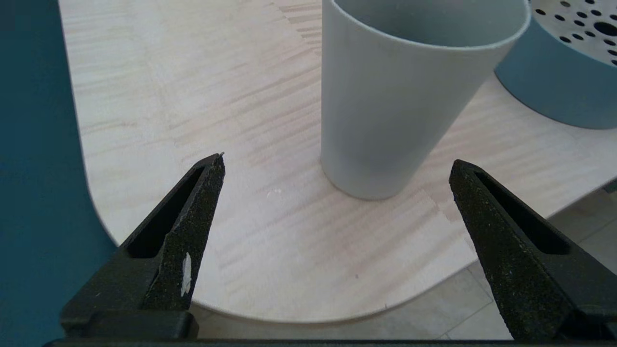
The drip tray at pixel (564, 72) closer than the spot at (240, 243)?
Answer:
no
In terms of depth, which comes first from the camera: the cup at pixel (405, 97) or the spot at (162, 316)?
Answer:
the spot at (162, 316)
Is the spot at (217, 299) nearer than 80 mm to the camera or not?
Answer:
no
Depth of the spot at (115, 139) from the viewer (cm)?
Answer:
It's 22.0 cm away.
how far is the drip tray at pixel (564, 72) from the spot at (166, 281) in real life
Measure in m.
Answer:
roughly 0.295 m
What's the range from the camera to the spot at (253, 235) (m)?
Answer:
It's 0.186 m away.
